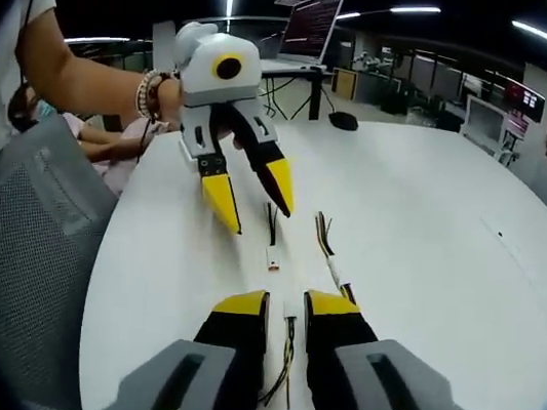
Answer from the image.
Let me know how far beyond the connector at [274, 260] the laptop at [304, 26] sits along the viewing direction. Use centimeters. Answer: 29 cm
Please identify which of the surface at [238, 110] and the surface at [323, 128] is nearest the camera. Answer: the surface at [238, 110]
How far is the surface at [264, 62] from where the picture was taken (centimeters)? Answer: 57 cm
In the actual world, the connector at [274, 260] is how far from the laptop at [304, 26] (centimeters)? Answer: 68 cm
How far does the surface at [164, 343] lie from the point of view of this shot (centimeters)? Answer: 13 cm
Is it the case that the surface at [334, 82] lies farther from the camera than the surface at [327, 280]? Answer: yes
